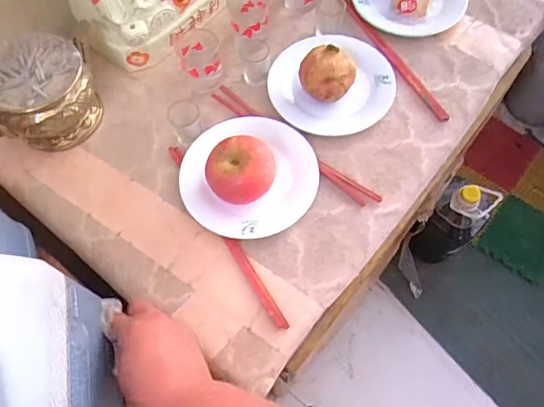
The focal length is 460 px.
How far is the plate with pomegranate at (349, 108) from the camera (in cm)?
52.4
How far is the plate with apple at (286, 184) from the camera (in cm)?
47.2
